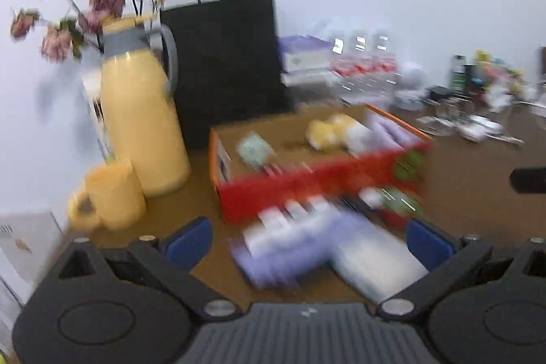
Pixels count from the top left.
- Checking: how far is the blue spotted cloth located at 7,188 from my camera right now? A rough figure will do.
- This image doesn't seem to have a blue spotted cloth in it.
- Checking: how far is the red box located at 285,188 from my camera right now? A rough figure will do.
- The depth is 41 cm.
